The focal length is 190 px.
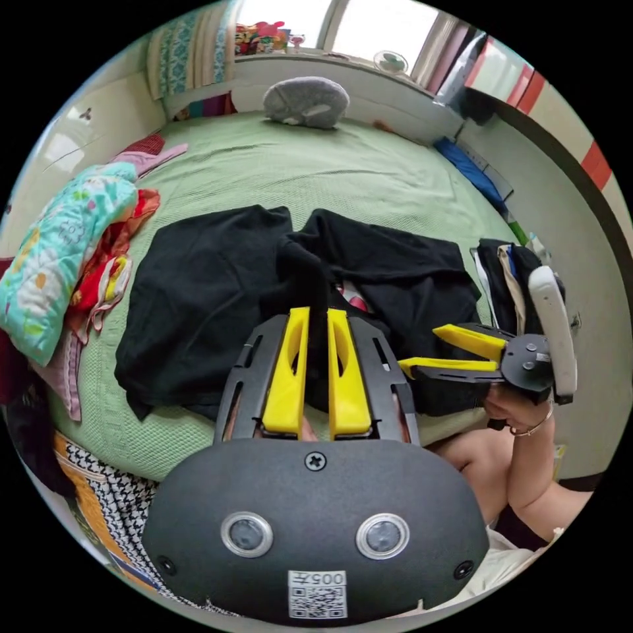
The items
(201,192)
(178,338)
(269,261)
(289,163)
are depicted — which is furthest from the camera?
(289,163)

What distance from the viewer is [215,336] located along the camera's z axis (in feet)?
0.778

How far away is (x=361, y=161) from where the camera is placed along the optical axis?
0.530 m

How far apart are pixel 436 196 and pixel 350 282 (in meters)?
0.588

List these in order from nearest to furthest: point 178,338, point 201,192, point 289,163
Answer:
point 178,338
point 201,192
point 289,163

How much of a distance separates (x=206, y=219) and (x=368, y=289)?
0.351 metres

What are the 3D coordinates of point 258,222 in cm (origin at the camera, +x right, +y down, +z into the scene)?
(-11.3, -18.5, 31.0)

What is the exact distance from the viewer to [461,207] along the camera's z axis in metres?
0.550

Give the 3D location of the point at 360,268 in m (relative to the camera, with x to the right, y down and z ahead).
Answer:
(0.079, -0.099, 0.336)

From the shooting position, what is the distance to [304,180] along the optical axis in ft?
1.331

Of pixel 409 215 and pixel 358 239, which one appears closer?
pixel 358 239

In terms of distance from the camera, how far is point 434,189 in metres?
0.554

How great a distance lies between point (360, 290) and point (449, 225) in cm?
45.1

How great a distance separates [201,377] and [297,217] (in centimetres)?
34.1

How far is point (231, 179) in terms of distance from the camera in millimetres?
386

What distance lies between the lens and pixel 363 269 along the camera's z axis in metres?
0.337

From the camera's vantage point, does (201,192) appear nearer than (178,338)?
No

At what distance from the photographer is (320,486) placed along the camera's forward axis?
0.042 m

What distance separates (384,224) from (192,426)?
556mm

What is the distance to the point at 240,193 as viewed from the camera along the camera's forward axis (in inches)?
14.35

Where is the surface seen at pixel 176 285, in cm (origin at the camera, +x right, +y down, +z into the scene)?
(-22.3, -5.6, 23.7)

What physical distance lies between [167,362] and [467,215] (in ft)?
3.343

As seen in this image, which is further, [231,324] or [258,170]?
[258,170]
